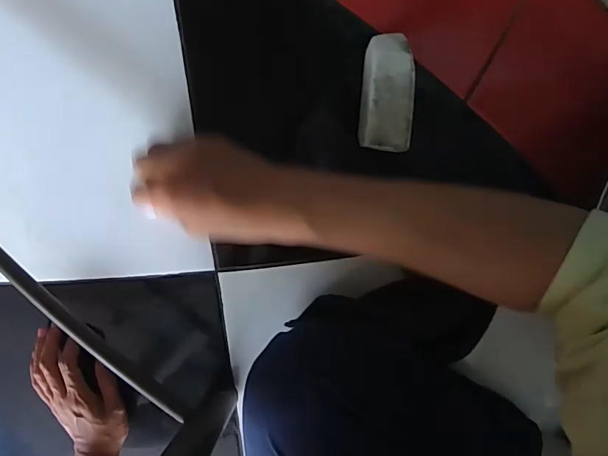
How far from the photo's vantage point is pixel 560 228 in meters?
0.233

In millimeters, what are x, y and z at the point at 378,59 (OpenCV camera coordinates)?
(62, -126, 330)

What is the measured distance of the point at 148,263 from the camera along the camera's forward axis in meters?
0.396

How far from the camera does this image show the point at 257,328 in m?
0.419

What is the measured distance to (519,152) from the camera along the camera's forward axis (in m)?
0.382

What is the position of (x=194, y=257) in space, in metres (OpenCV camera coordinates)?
(-0.097, 0.027, 0.397)

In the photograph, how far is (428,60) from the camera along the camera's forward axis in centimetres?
37.1

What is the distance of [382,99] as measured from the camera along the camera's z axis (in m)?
0.334

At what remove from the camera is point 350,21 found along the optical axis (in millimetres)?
357

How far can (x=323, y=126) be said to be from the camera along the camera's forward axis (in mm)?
367

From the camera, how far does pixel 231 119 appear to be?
37.2 cm
